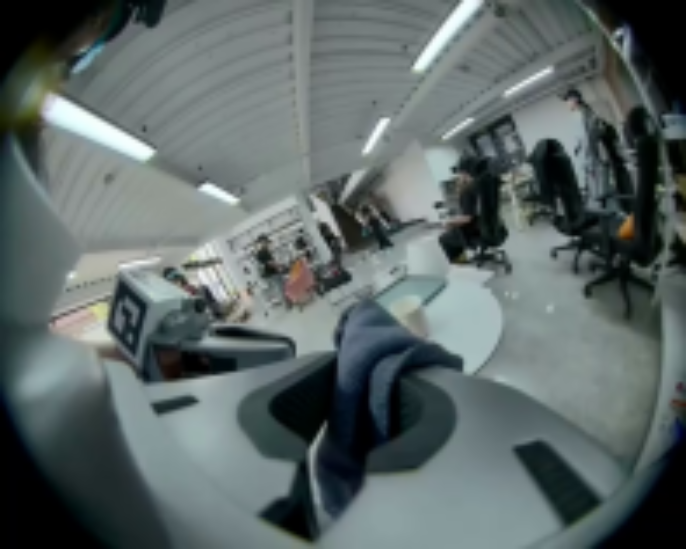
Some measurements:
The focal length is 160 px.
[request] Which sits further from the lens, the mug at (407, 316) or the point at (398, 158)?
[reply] The point at (398, 158).
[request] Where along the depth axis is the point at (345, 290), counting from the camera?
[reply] 2.96 metres.
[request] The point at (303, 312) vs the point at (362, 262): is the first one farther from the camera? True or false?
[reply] False.
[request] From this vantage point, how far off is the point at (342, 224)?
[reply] 5.59 metres.
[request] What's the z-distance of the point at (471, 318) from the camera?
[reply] 0.33 metres.
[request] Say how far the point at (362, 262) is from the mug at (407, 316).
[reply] 4.08 metres.
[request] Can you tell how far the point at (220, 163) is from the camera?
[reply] 1.80 metres.
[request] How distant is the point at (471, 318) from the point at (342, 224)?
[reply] 5.59 metres.
